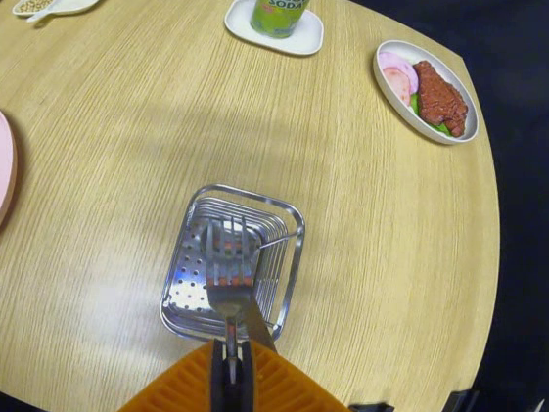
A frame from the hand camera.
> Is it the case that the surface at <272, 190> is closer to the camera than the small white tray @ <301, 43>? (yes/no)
Yes.
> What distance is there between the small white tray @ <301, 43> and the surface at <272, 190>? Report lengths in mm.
~252 millimeters.
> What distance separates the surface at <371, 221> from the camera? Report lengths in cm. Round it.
~33 centimeters.
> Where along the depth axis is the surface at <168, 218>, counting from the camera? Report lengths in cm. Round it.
~27 centimeters.
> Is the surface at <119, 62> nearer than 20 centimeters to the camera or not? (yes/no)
No.
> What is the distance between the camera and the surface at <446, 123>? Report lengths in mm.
~401 millimeters.
